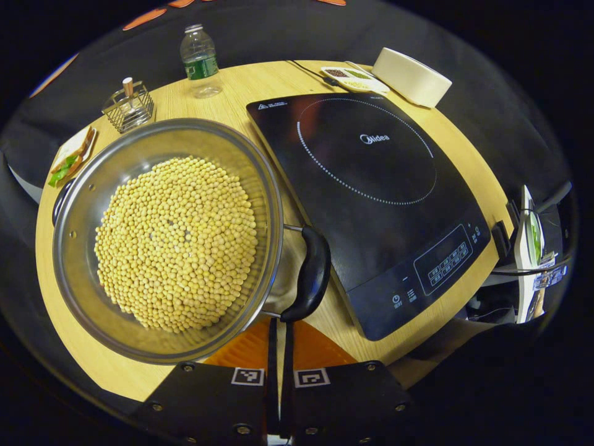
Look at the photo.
Question: Camera-to-black induction cooktop at column 375, row 186 range?
1: 239 millimeters 2: 165 millimeters
Answer: 2

Question: Say whether pixel column 414, row 145 is located less than 85 millimeters from the camera that shot this.
1: Yes 2: No
Answer: 2

Question: how far the black induction cooktop at column 375, row 186 from pixel column 132, row 200
1: 405 millimeters 2: 250 millimeters
Answer: 2

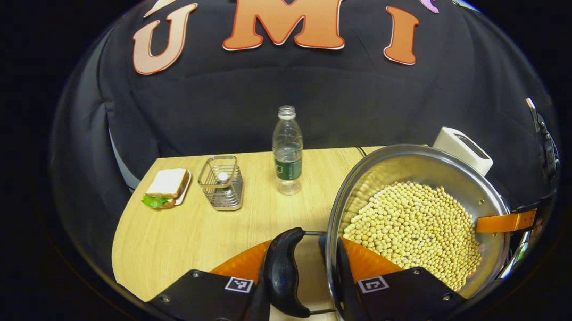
Question: Camera-to-steel pot at column 387, row 164 range?
1: 119 millimeters 2: 171 millimeters
Answer: 2

Question: Say whether pixel column 419, row 127 is located less than 300 millimeters from the camera that shot this.
1: Yes 2: No
Answer: 2

Question: how far pixel column 419, row 86 from the steel pot at column 387, row 164
1: 243 millimeters 2: 523 millimeters
Answer: 2

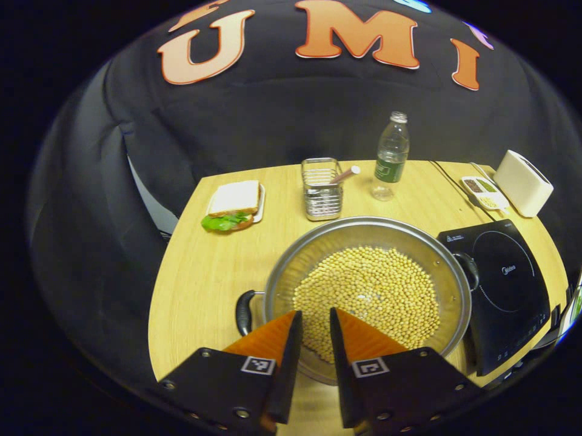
Question: Camera-to-pixel column 404, row 132 range?
1: 271 millimeters 2: 478 millimeters 3: 844 millimeters
Answer: 1

Question: Say whether pixel column 210, row 310 is located less than 100 millimeters from the camera that shot this.
1: No 2: Yes
Answer: 1

Question: how far pixel column 395, row 235 from pixel column 434, row 172
1: 374 millimeters 2: 661 millimeters
Answer: 1

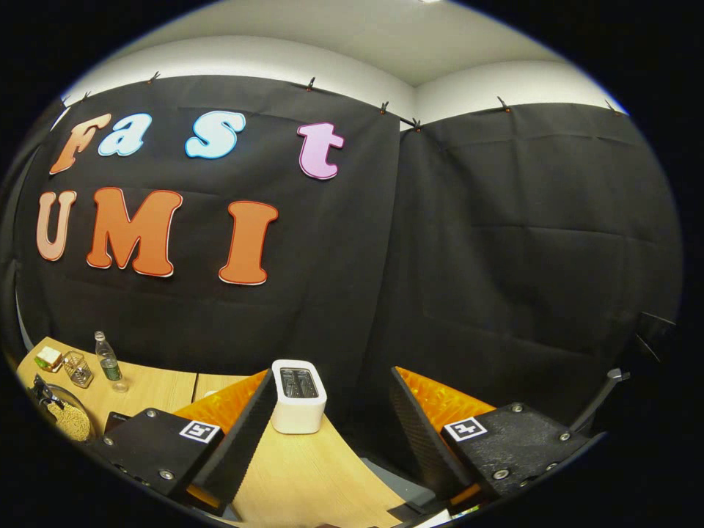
Question: Camera-to-pixel column 258, row 214 range?
1: 168 millimeters 2: 663 millimeters 3: 334 millimeters
Answer: 2

Question: Say whether pixel column 293, row 339 is located less than 340 millimeters from the camera that shot this.
1: No 2: Yes
Answer: 1

Question: how far pixel column 204, row 210 from pixel column 258, row 214
1: 82 millimeters 2: 170 millimeters 3: 733 millimeters 4: 353 millimeters
Answer: 2

